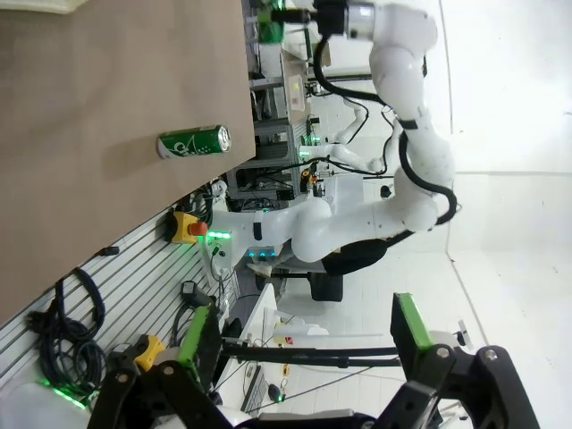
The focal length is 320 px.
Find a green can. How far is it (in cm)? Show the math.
Pixel: (203, 140)
Endpoints: (192, 128), (195, 155)
Apparent size = sqrt((195 - 192)^2 + (155 - 128)^2) = 27 px
Real size: about 4.9 cm
Distance from the camera = focal length * real size / apparent size = 320 * 4.9 / 27 = 58.1 cm
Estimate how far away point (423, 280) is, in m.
3.907
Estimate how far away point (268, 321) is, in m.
1.271
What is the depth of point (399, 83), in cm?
54.0
